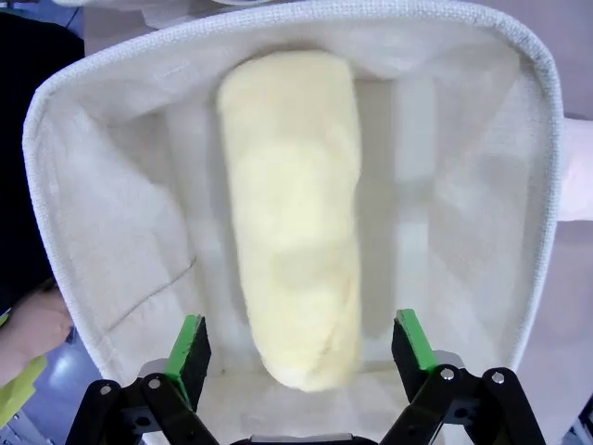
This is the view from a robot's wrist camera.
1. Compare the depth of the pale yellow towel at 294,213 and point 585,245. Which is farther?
point 585,245
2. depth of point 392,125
215 millimetres
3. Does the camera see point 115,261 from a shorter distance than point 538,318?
yes
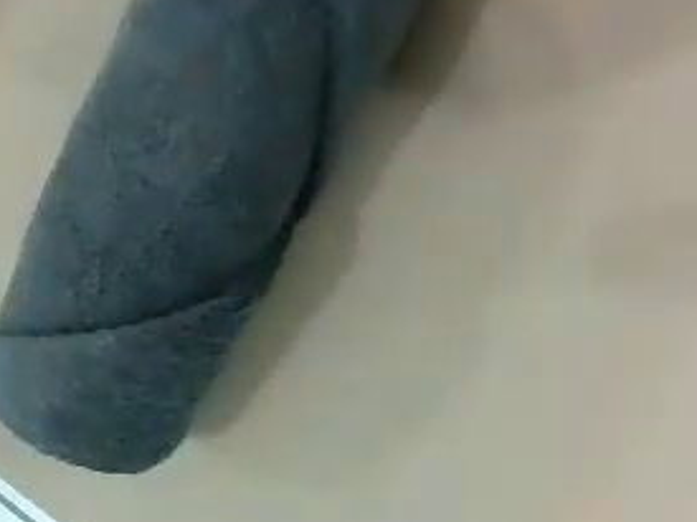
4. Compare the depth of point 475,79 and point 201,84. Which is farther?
point 475,79
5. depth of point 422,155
314 millimetres
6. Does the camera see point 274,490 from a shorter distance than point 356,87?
no
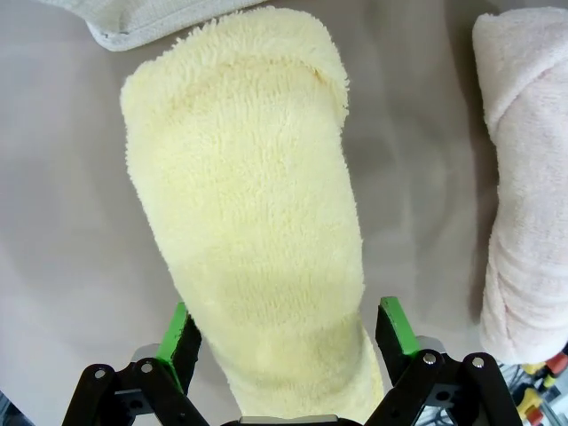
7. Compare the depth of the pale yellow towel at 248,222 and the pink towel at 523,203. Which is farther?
the pink towel
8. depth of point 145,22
114 millimetres
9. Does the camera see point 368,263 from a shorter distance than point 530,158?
no
